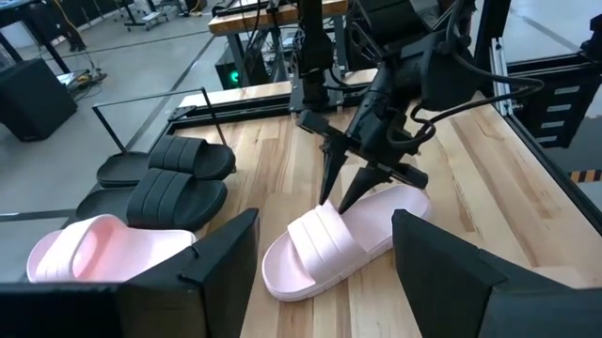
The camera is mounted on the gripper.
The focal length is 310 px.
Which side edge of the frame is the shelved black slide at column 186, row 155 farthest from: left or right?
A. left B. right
B
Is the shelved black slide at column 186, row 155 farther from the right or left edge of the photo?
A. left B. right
B
